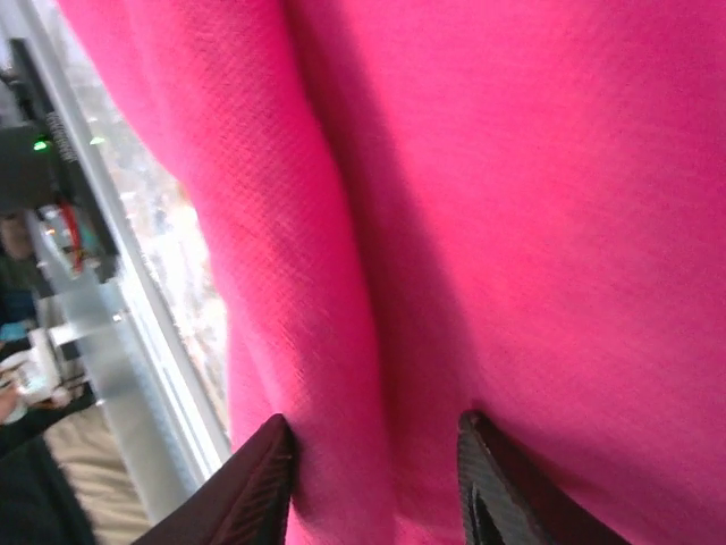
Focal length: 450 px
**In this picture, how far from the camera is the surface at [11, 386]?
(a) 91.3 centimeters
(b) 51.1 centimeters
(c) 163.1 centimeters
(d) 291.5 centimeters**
a

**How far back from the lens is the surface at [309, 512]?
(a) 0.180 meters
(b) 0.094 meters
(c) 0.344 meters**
b

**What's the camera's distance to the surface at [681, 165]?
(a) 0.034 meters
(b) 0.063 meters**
b

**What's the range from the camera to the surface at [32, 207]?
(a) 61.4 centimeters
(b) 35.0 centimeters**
b

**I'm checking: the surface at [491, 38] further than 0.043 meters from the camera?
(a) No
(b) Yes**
b

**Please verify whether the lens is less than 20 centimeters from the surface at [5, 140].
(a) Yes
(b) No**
b

